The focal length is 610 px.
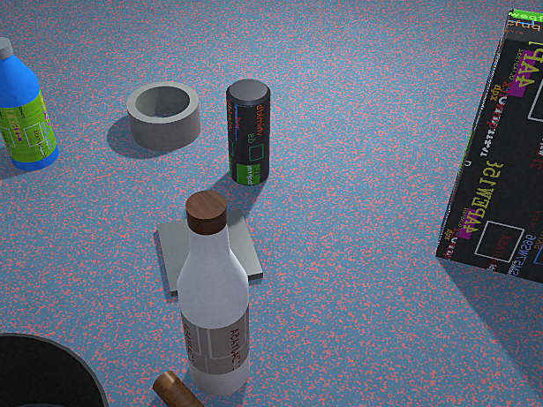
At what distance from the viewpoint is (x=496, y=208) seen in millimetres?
638

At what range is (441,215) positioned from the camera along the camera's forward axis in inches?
30.04

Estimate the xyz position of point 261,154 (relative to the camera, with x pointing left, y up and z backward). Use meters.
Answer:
(0.012, 0.061, -0.762)

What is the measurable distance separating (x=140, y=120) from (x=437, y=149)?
1.351 ft

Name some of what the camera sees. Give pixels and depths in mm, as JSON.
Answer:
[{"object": "bottle", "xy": [214, 300], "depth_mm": 482}, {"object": "can", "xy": [248, 131], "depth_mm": 728}]

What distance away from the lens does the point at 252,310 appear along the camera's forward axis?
656 millimetres

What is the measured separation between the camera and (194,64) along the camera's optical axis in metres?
1.004

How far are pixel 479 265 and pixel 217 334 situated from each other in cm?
34.5

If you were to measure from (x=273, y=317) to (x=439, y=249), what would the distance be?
211mm

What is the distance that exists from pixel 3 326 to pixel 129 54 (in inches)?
21.49

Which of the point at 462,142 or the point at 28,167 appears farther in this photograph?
the point at 462,142

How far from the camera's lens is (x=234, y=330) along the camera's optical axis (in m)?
0.515

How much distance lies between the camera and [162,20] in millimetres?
1106

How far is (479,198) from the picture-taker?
63.6 centimetres

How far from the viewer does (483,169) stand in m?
0.611

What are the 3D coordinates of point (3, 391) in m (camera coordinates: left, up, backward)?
(0.244, -0.172, -0.547)
